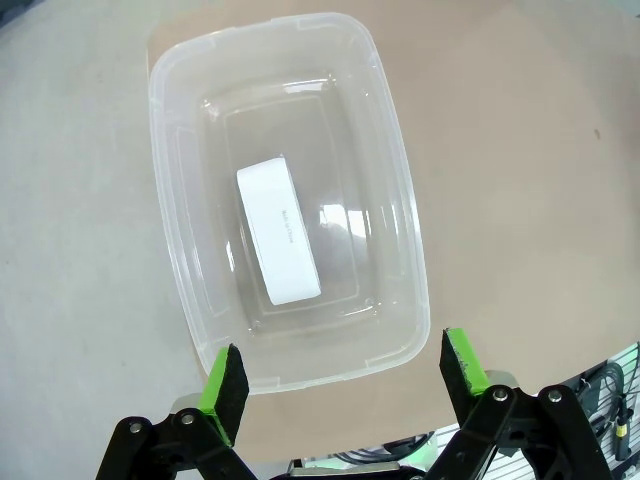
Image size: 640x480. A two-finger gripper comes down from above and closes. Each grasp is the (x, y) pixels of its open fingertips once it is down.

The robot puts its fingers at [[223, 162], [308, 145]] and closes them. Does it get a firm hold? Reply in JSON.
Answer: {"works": false, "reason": "slips"}

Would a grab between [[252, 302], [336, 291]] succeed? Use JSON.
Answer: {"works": false, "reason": "off_balance"}

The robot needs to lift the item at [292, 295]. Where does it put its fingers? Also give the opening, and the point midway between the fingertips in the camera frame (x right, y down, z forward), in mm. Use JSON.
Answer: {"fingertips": [[246, 241], [314, 223]], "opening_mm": 69, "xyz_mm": [-37, -12, 346]}

